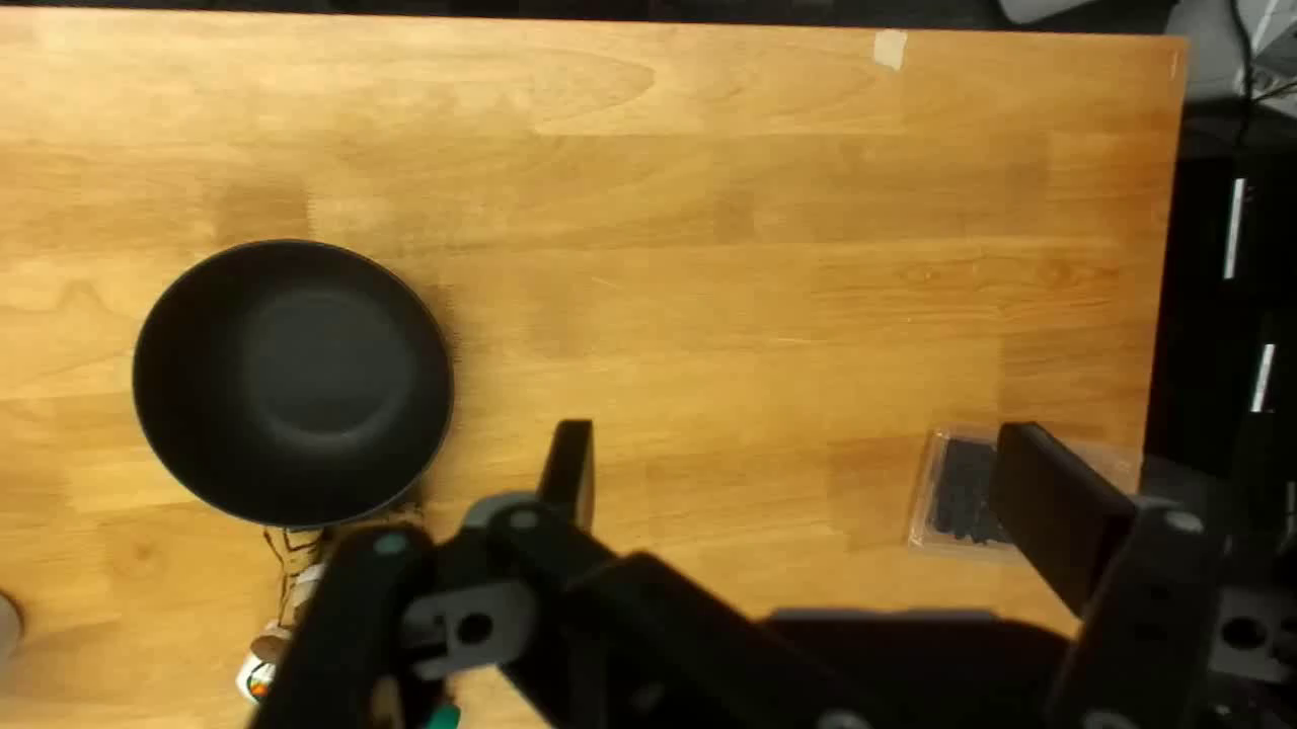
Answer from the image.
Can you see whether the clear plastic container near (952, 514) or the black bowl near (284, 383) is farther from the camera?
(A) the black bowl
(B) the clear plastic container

B

